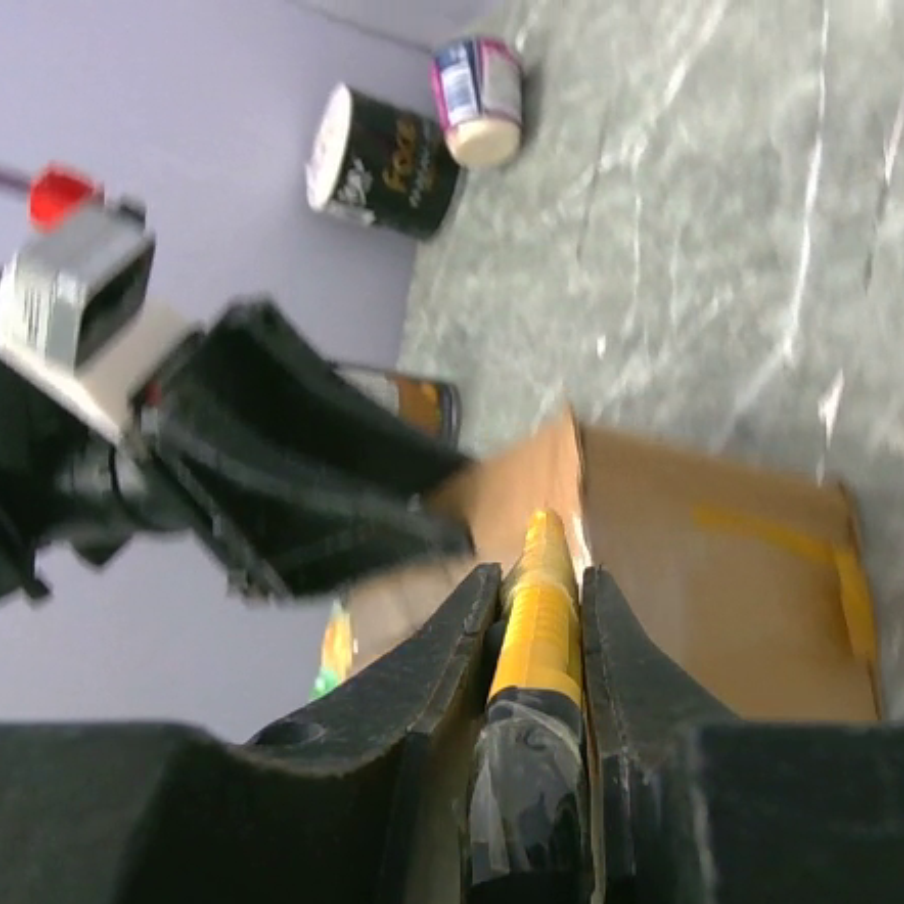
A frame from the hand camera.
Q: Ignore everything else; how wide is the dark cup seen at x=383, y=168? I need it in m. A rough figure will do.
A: Approximately 0.12 m.
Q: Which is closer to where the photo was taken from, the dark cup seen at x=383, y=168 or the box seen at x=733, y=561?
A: the box
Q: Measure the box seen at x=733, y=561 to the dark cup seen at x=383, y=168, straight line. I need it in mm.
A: They're about 505 mm apart.
